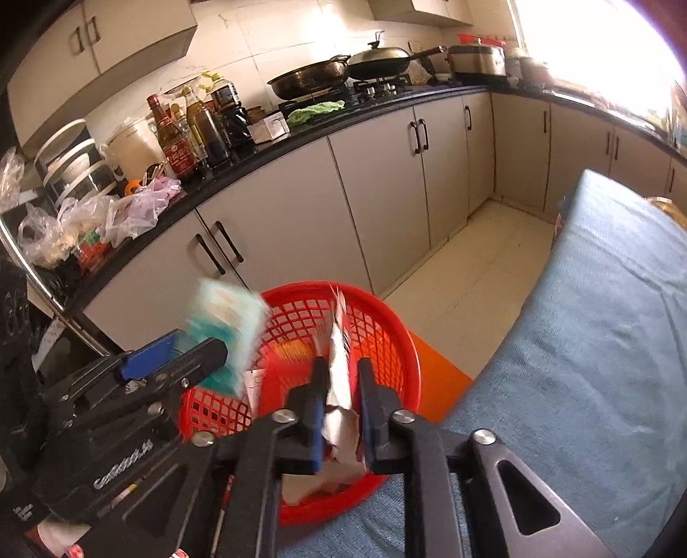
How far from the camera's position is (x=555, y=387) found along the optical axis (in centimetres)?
12.1

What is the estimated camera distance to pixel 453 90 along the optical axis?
0.78m

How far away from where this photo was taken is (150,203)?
427 millimetres

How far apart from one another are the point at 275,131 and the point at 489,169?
1.27m

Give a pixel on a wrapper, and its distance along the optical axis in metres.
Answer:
(339, 386), 0.097 metres

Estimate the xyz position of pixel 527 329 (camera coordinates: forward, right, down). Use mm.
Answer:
(155, 136, 23)

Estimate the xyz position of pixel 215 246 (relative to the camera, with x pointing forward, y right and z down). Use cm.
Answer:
(58.5, -29.9, -12.4)

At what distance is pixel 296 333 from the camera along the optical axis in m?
0.27

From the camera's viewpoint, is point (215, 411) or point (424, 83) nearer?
point (215, 411)

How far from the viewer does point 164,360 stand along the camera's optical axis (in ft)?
0.49

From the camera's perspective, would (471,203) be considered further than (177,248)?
Yes

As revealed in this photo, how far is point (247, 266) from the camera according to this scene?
67.0cm

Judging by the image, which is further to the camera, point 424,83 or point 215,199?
point 424,83

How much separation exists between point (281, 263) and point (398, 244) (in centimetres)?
50.7

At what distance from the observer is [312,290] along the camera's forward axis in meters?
0.25

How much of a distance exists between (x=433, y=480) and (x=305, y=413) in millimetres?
46

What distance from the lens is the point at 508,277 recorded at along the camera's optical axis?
1029 millimetres

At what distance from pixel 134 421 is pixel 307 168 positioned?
683mm
